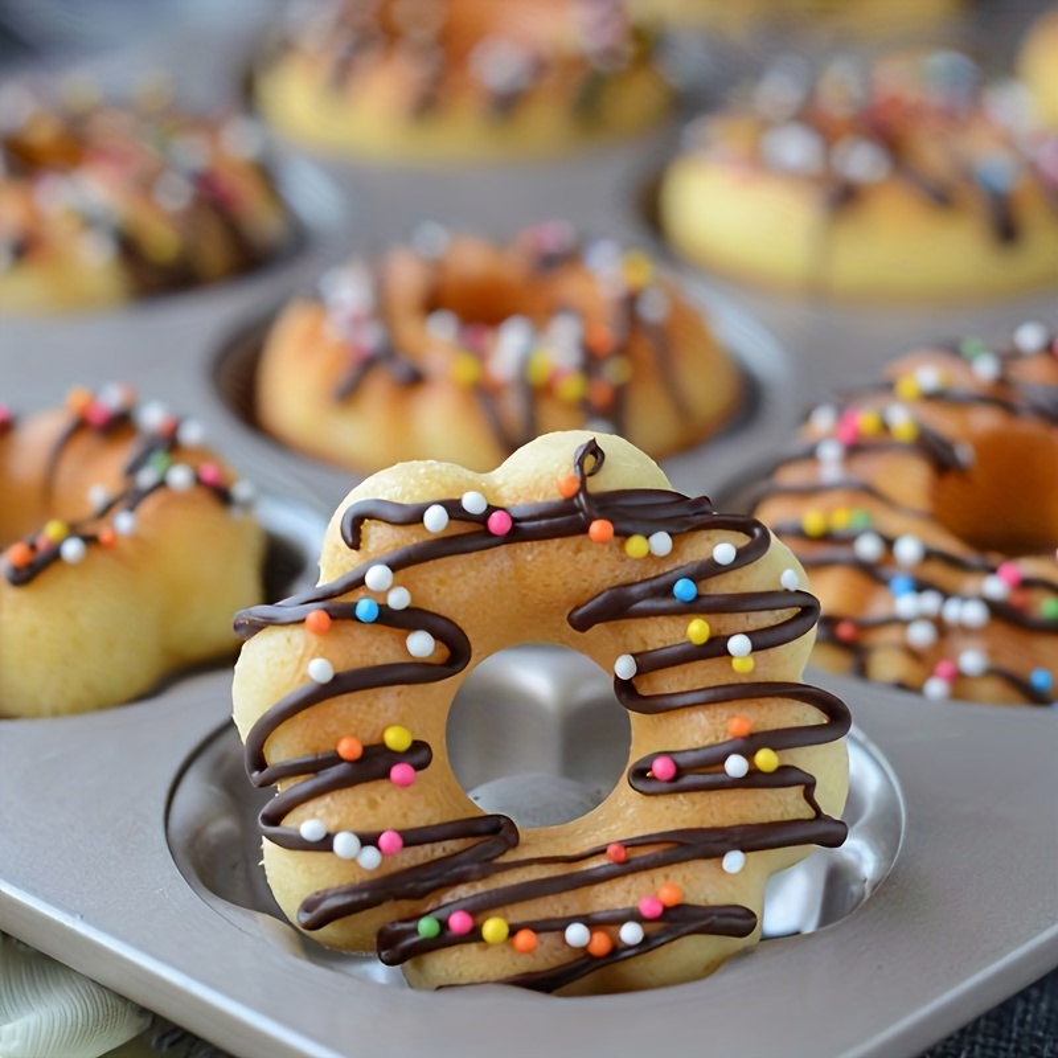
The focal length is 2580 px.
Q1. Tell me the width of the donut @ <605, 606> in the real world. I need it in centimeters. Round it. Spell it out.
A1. seven centimetres

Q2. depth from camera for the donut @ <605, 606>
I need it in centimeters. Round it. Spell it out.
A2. thirty-one centimetres

